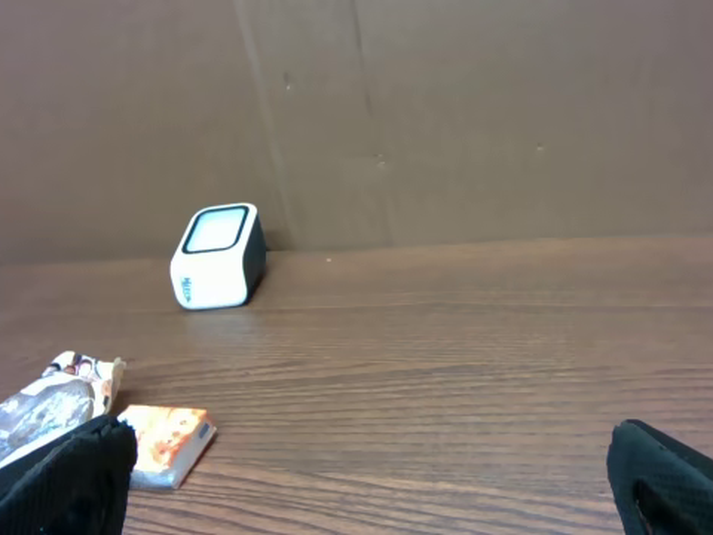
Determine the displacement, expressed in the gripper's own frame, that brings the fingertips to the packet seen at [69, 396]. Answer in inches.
left by 10.2, then down by 7.6, then forward by 9.5
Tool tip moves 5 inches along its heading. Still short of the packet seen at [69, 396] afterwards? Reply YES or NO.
YES
